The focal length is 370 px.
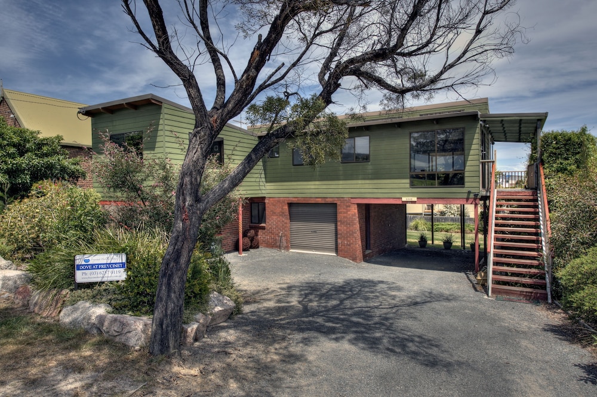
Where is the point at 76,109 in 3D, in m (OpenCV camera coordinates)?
(-11.92, -4.75, 19.92)

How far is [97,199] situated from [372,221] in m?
11.4

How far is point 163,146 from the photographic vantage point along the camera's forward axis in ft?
41.7

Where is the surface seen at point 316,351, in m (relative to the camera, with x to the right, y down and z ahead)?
(0.29, 2.54, 6.18)

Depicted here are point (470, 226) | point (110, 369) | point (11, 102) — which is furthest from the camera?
point (470, 226)

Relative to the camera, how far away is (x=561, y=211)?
1033 cm

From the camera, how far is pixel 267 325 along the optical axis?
24.3ft

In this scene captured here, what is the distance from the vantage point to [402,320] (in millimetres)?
7848

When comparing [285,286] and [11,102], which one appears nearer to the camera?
[285,286]

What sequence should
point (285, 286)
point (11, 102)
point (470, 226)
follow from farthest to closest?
point (470, 226), point (11, 102), point (285, 286)

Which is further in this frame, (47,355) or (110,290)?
(110,290)

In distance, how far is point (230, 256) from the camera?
15.6 m

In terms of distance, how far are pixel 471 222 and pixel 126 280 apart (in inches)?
1216

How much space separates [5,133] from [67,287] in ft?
27.5

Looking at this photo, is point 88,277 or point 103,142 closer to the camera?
point 88,277

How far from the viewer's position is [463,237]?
19.0 meters

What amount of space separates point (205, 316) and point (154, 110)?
8.77 metres

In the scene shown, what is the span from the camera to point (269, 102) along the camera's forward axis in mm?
7055

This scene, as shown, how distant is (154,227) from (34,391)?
15.7ft

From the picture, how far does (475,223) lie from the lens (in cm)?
1213

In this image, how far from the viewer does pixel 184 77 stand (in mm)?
5980

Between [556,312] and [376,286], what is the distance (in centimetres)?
445

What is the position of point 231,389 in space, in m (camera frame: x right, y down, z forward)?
(-0.87, 2.48, 4.84)
